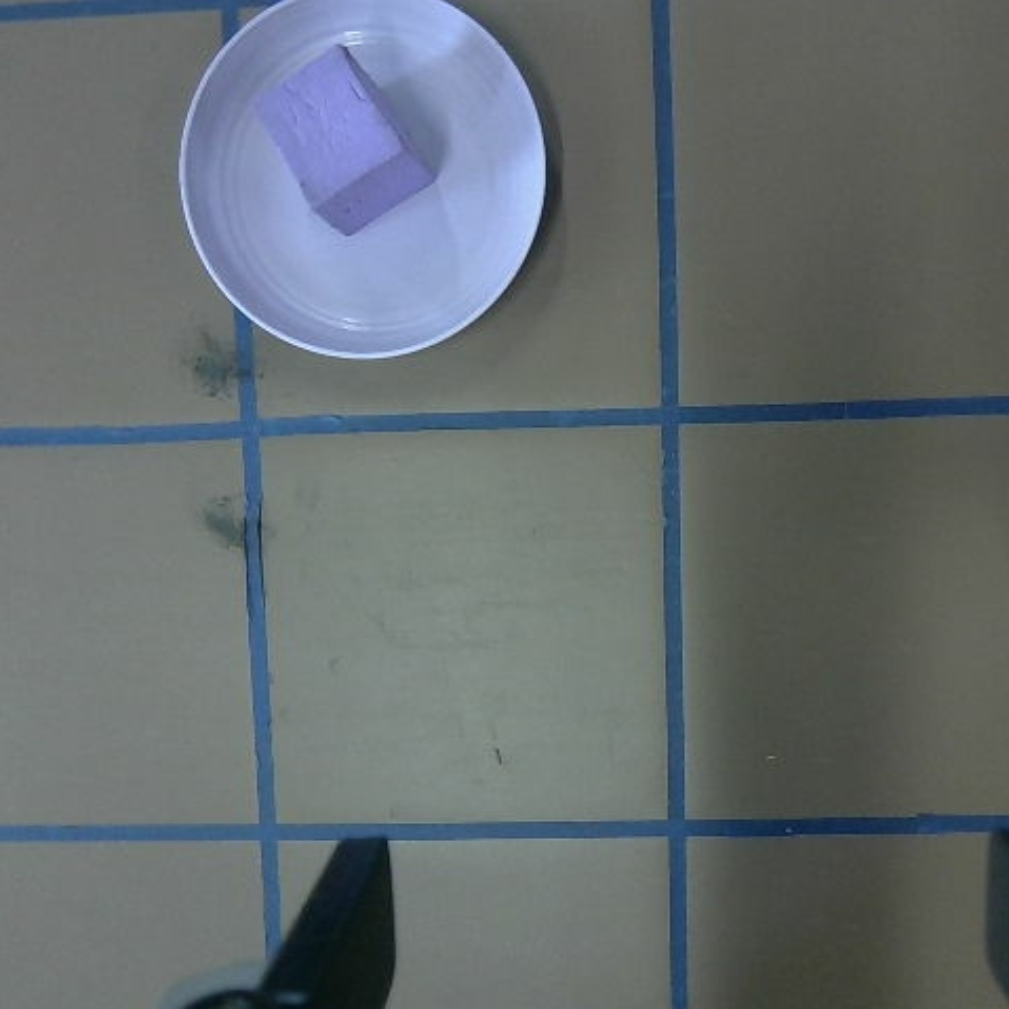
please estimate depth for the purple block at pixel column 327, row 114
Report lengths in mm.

483

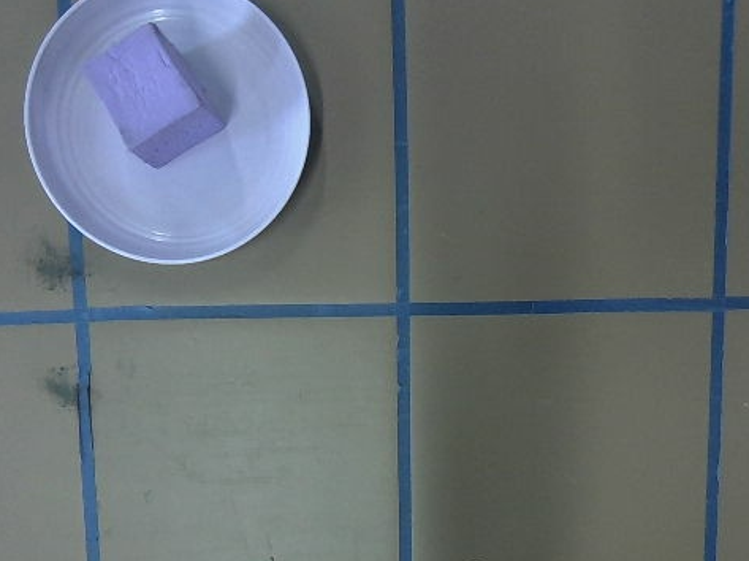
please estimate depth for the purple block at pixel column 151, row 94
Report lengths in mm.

472

